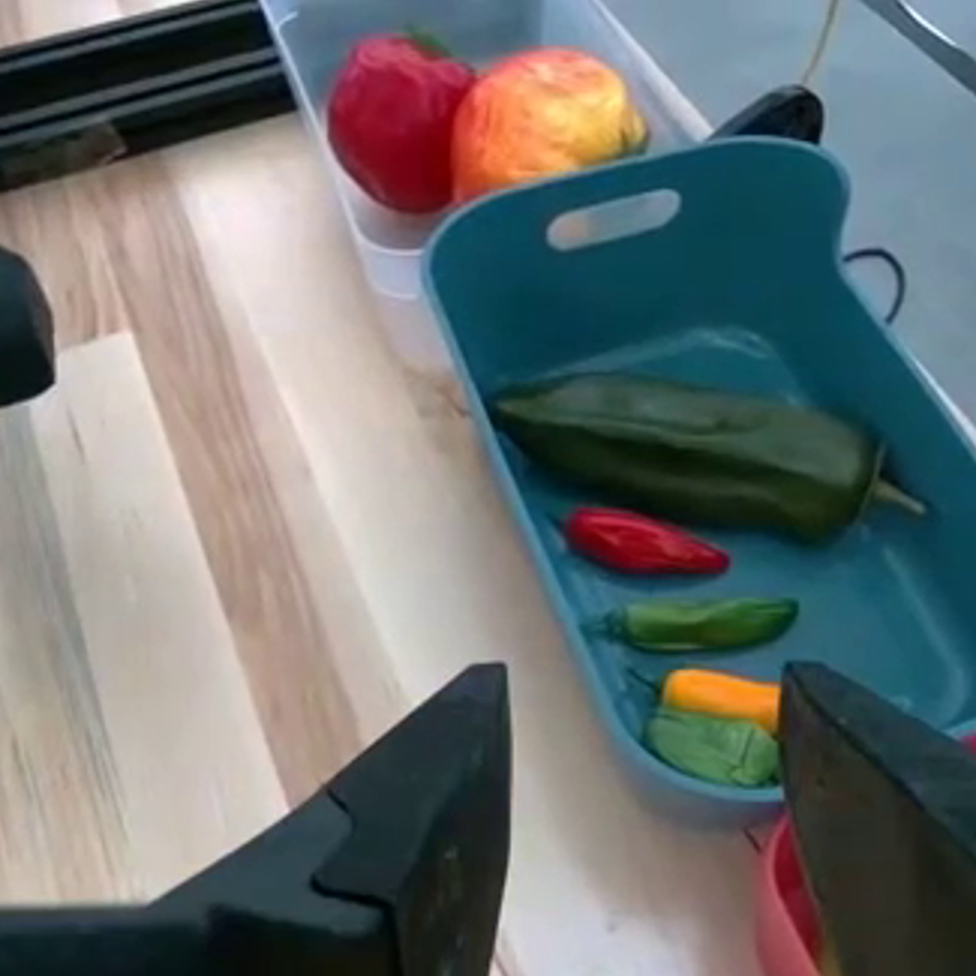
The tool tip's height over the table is 18.2 centimeters.
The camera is 28.5 centimeters above the table.
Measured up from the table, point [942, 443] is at 4.5 centimeters.
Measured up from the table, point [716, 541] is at 0.0 centimeters.
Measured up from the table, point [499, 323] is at 3.5 centimeters.
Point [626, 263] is 4.3 centimeters above the table.
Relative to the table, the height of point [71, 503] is 0.0 centimeters.
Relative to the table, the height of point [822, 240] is 5.5 centimeters.
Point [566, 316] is 2.8 centimeters above the table.
